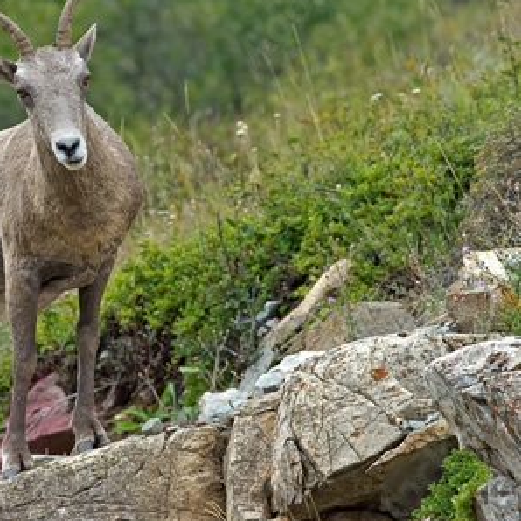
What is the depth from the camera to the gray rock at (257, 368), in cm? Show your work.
Edge pixels: (273, 347), (241, 395)
Physical size across the view ≈ 30.0 cm
Apparent size = sqrt((273 - 241)^2 + (395 - 347)^2) = 58 px
Focal length ≈ 2340 px
Distance = focal length * physical size / apparent size = 2340 * 30.0 / 58 = 1210.3 cm
